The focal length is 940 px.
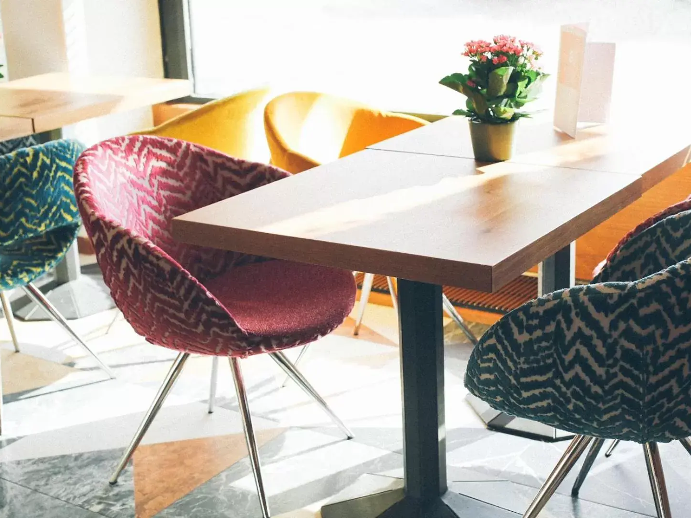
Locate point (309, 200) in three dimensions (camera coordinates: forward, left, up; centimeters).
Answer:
(201, 8, 13)

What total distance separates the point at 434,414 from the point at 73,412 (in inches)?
51.2

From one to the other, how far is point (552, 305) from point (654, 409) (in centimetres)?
24

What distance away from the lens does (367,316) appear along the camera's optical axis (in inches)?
140

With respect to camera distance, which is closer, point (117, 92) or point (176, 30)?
point (117, 92)

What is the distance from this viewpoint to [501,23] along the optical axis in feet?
11.6

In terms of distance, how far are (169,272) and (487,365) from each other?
0.70 meters

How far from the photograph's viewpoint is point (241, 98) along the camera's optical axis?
3323 millimetres

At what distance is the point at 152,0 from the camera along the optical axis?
4.34m

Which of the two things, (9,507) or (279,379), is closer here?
(9,507)

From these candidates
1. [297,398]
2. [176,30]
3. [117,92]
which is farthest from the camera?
[176,30]

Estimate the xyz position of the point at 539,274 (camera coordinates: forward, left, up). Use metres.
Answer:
(2.69, -0.56, -0.05)

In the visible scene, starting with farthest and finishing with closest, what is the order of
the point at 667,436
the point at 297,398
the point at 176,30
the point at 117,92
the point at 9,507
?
the point at 176,30, the point at 117,92, the point at 297,398, the point at 9,507, the point at 667,436

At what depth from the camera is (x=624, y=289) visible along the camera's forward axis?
1515mm

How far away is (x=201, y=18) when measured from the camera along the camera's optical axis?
14.3 ft

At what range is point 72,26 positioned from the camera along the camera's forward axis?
4026 mm

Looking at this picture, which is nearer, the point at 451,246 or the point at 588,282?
the point at 451,246

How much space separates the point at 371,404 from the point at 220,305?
3.21ft

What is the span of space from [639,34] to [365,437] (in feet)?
5.73

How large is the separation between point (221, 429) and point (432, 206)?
114cm

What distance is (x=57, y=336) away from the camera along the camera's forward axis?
342 centimetres

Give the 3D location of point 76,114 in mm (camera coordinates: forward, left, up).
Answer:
(3214, 920, 495)

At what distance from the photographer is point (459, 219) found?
1.81 m
